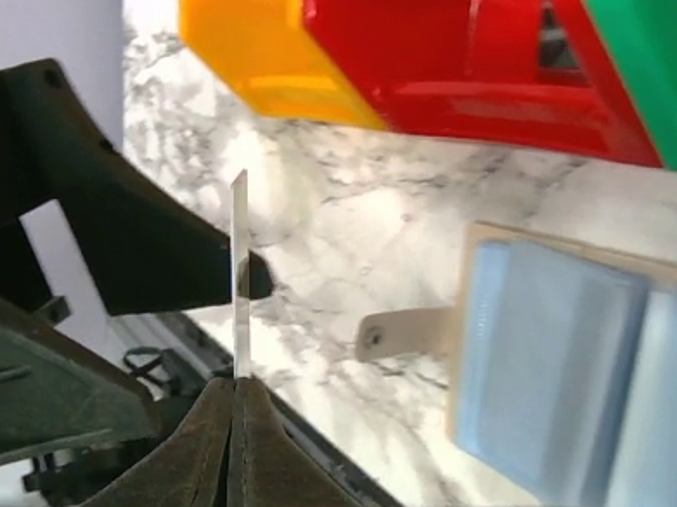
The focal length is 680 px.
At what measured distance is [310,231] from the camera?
410 mm

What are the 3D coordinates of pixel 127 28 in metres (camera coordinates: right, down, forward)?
(-0.203, -0.216, 0.648)

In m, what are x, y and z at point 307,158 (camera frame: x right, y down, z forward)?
(-0.019, -0.056, 0.407)

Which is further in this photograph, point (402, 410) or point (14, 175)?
point (402, 410)

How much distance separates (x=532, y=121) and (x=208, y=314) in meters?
0.37

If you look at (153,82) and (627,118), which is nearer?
(627,118)

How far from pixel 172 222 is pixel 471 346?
0.14 meters

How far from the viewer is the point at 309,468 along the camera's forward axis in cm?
8.9

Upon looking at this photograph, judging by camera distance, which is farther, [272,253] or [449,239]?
[272,253]

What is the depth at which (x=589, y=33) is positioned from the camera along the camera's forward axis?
171 mm

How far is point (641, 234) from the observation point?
0.24m

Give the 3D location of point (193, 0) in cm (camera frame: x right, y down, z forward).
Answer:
(-7.3, -12.7, 34.4)

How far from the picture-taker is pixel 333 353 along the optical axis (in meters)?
0.40

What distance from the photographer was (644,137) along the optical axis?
0.628 feet

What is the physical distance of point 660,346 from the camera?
0.754 feet

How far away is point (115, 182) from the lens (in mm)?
238

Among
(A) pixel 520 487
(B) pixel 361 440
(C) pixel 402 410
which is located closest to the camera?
(A) pixel 520 487

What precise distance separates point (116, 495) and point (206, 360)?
50.4cm

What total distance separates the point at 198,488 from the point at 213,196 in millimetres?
448

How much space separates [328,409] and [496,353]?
0.15 meters

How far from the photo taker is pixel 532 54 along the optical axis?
267 mm

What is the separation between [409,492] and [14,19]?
57.9 centimetres

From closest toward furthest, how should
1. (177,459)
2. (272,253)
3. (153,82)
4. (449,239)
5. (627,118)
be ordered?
1. (177,459)
2. (627,118)
3. (449,239)
4. (272,253)
5. (153,82)
